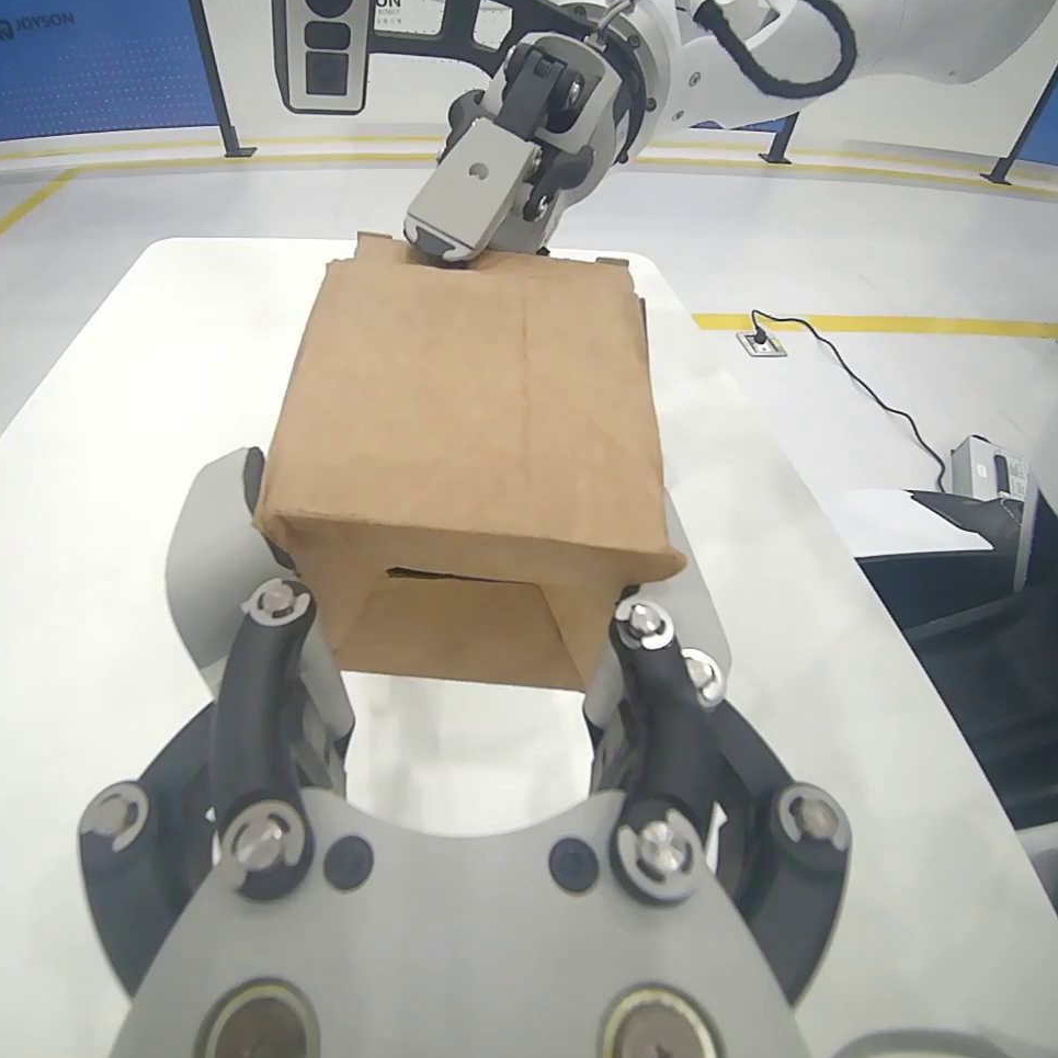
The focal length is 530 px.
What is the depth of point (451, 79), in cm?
251.0
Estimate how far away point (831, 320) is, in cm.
172.5
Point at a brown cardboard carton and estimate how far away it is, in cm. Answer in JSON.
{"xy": [466, 462], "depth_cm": 10.6}
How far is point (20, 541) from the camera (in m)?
0.315
